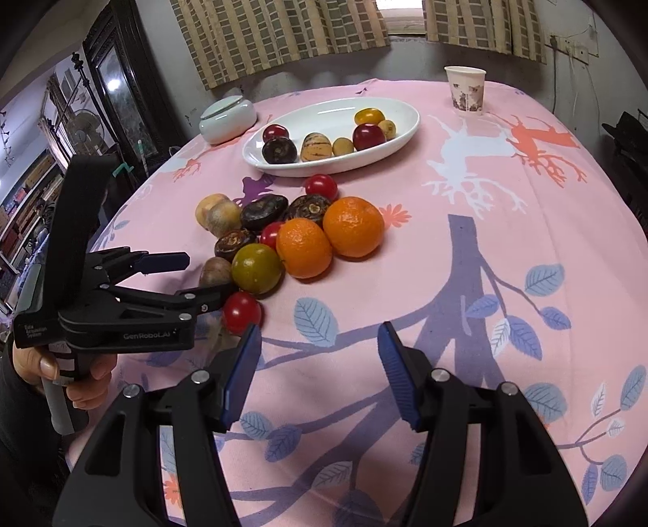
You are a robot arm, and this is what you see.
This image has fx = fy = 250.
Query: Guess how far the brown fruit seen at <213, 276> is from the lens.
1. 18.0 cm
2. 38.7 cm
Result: 1.
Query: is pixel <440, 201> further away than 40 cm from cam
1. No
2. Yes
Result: 1.
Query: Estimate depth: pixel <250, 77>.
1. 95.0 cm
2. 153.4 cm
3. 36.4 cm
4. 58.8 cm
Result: 1.
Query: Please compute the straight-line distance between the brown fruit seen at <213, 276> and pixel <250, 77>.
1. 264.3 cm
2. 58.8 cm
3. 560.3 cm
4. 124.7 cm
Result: 4.
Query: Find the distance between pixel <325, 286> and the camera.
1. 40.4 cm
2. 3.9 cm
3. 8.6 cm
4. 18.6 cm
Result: 4.
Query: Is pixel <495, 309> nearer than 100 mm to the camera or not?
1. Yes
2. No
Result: 2.
